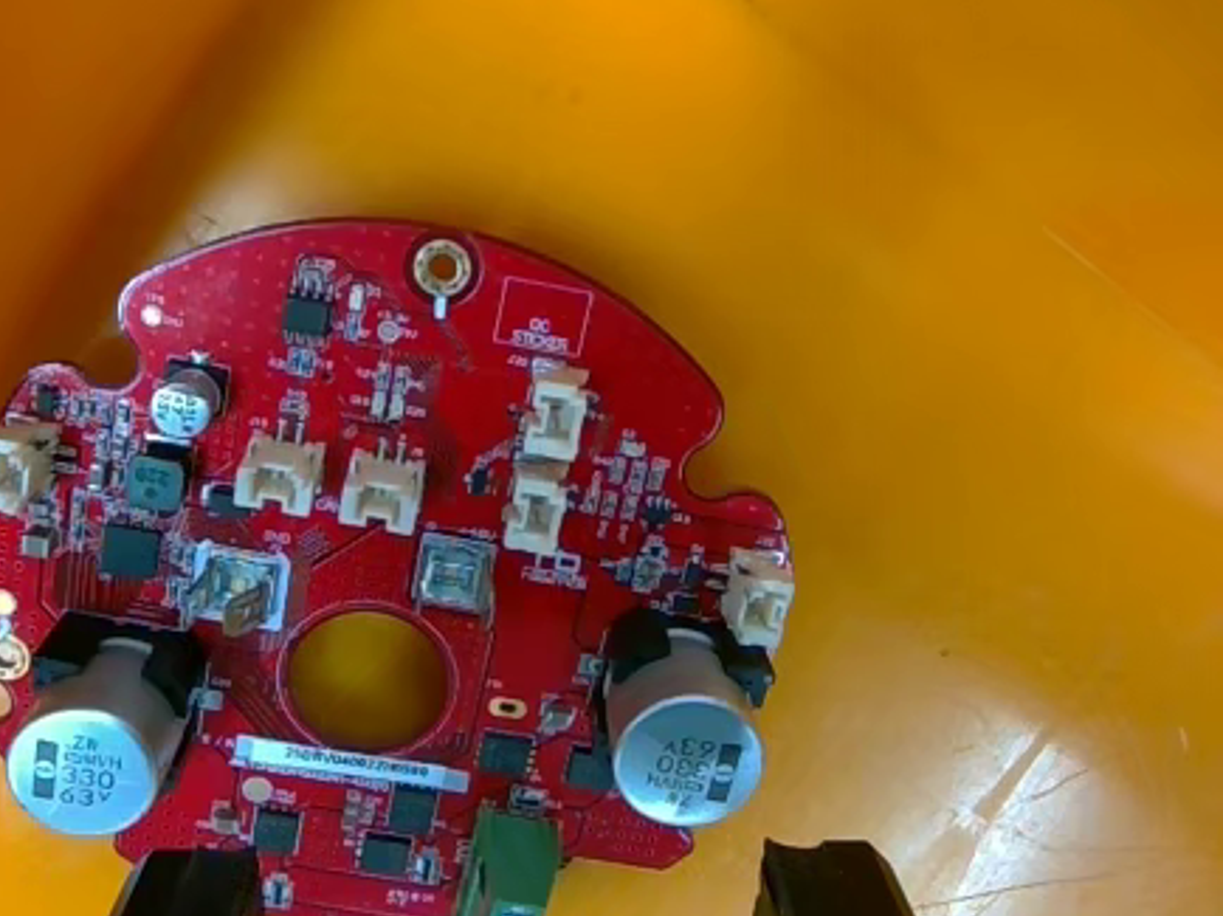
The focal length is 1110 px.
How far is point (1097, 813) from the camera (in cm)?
14.3
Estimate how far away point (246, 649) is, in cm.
12.7
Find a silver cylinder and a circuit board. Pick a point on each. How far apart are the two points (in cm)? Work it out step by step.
Silver cylinder: at (680, 737), depth ≈ 11.3 cm
Circuit board: at (511, 460), depth ≈ 12.1 cm
Difference across the image ≈ 3.2 cm
Depth difference = 12.1 - 11.3 = 0.8 cm
Distance = √(difference across the image² + depth difference²) = √(3.2² + 0.8²) = 3.3 cm
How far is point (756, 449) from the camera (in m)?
0.13
